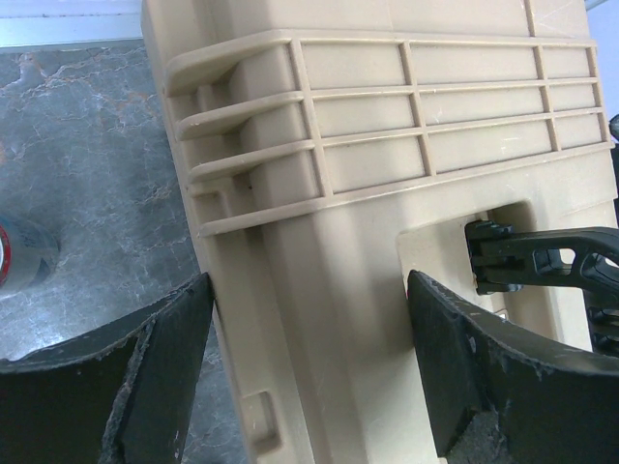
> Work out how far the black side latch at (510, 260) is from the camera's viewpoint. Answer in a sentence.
The camera is 168 mm from the black side latch at (510, 260).
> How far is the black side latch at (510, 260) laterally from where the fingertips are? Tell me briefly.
Approximately 89 mm to the right.
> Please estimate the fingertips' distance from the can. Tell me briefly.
Close to 153 mm.
